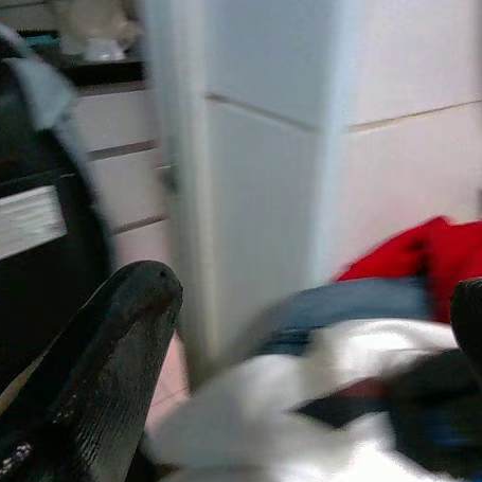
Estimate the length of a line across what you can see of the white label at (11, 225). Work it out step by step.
Real span ~ 4.7 cm
Endpoints: (4, 198), (19, 252)
Apparent span = sqrt((19 - 4)**2 + (252 - 198)**2) = 56 px
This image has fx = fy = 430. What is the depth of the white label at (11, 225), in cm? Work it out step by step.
Depth = focal length * real span / apparent span = 430 * 4.7 / 56 = 36.1 cm
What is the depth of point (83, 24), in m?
1.033
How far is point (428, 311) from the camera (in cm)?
26.6
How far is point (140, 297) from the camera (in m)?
0.080
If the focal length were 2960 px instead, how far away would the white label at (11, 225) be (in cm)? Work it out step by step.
Depth = focal length * real span / apparent span = 2960 * 4.7 / 56 = 248.4 cm
